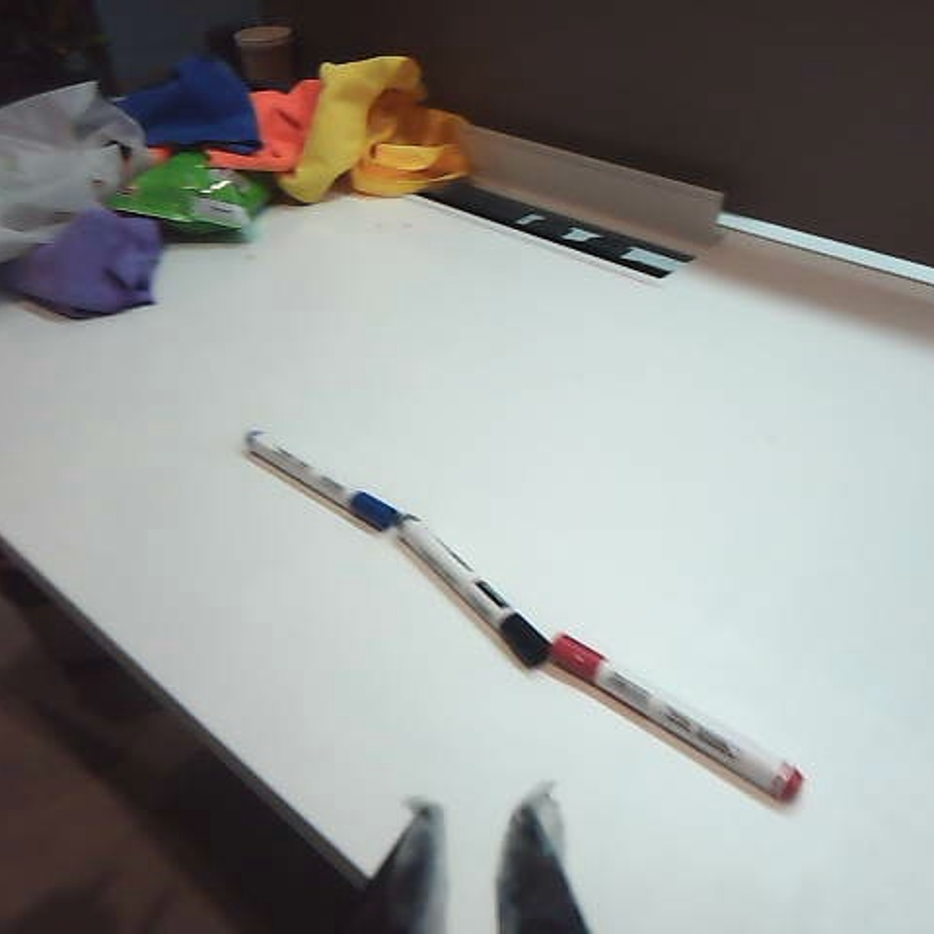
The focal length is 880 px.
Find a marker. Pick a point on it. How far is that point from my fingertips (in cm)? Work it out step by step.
Where the fingertips would meet: at (481, 808), depth ≈ 9.6 cm
Marker: at (757, 767), depth ≈ 41.4 cm
Forward = object depth - fingertip depth = 41.4 - 9.6 = 31.8 cm
Right of the fingertips ≈ 9.9 cm
Down from the fingertips ≈ 10.4 cm
Straight-line distance = √(forward² + right² + down²) = √(31.8² + 9.9² + 10.4²) = 34.9 cm
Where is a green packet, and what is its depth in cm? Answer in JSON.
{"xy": [191, 195], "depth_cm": 90.0}
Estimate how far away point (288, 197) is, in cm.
101.6
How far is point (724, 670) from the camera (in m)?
0.476
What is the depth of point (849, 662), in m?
0.480
